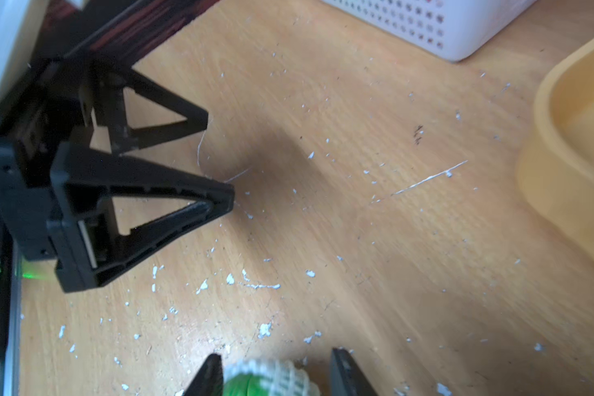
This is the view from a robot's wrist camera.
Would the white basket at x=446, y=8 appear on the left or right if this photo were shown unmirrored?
right
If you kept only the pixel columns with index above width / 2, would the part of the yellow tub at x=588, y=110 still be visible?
yes
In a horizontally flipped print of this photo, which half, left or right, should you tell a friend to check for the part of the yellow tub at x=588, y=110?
left
